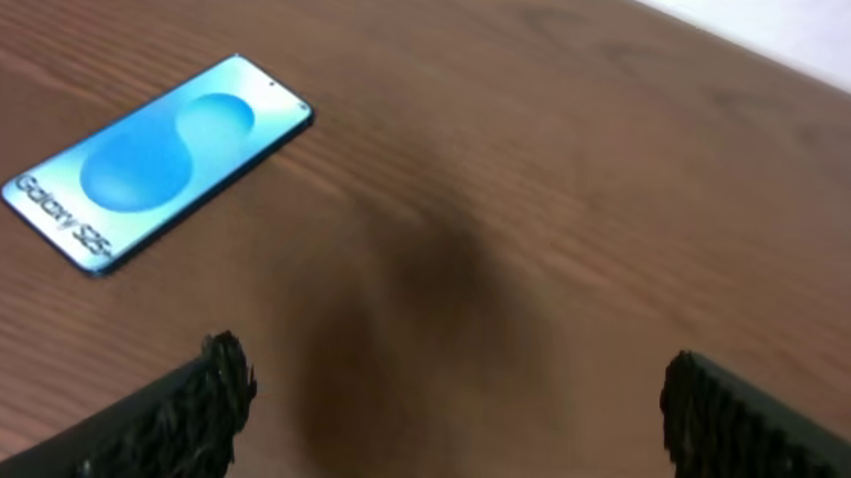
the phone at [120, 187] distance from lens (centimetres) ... 27.1
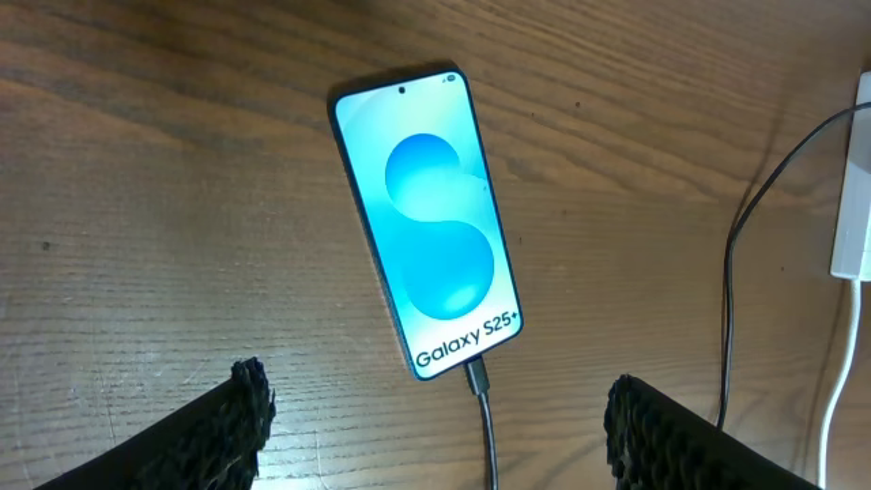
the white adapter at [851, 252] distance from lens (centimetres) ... 43.3
